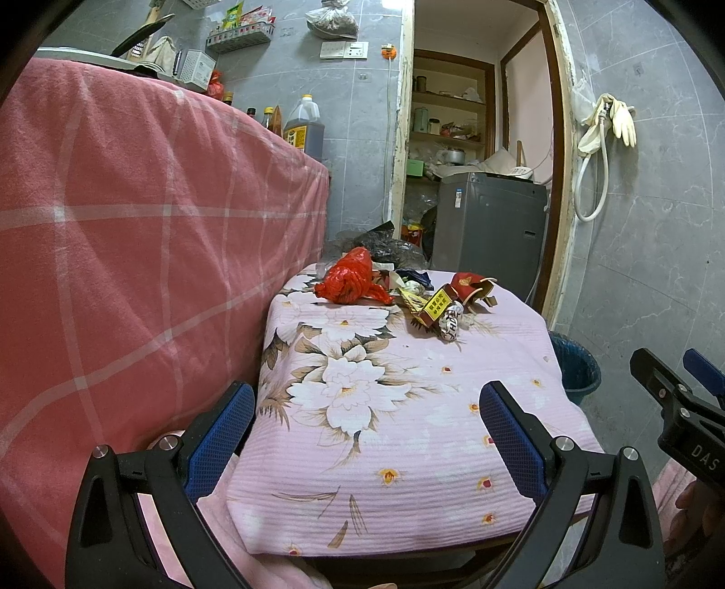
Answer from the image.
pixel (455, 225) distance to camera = 132.3 centimetres
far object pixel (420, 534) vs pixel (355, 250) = pixel (355, 250)
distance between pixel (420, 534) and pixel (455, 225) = 137.9 centimetres
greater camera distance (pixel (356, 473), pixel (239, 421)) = pixel (356, 473)
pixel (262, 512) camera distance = 13.8 centimetres
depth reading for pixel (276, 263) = 43.9 centimetres
